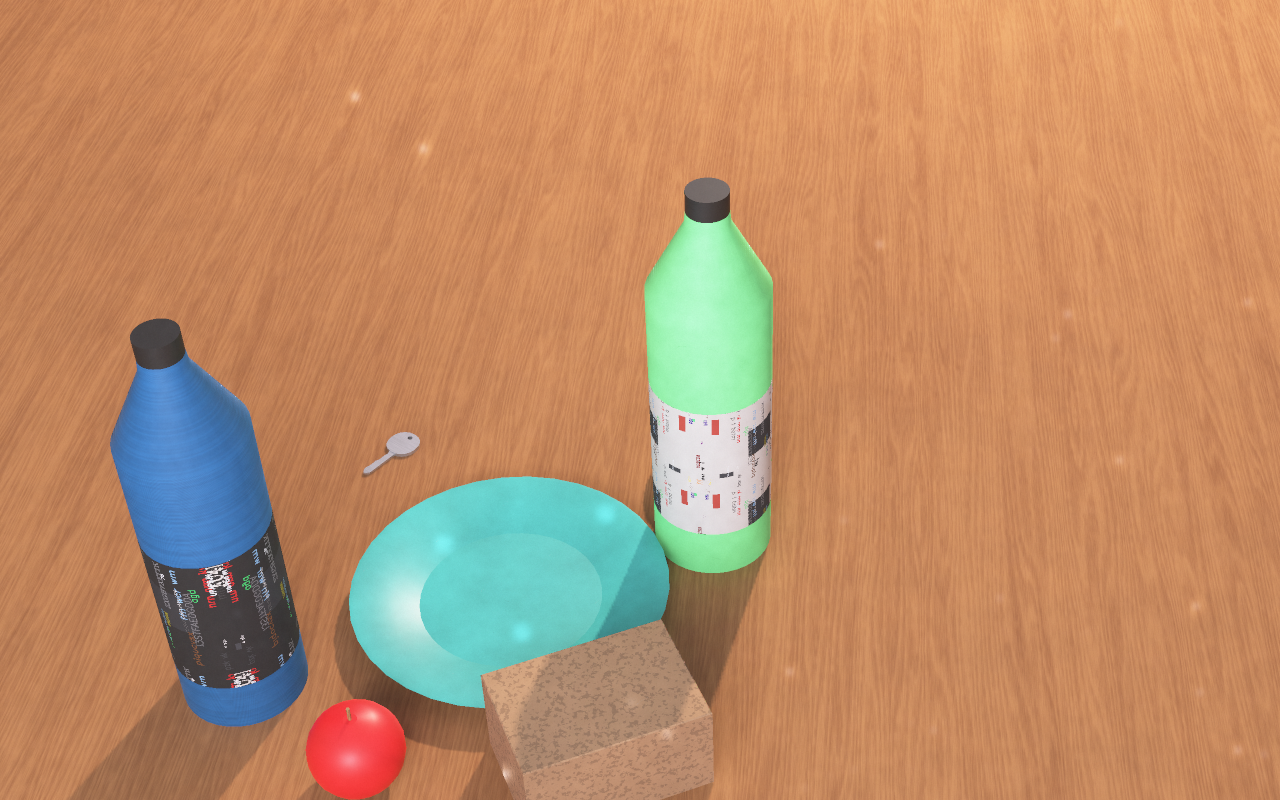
Distance, the bottle located at (207, 534) to the box located at (601, 721)?
(A) 0.9 ft (B) 1.5 ft (C) 2.3 ft
Answer:
A
Distance, the spot at pixel (281, 495) to the plate located at (501, 582)?
(A) 0.5 ft (B) 0.7 ft
Answer:
B
Distance, the spot at pixel (702, 316) to the spot at pixel (513, 538)?
(A) 1.7 ft (B) 3.1 ft (C) 5.6 ft (D) 0.9 ft
Answer:
D
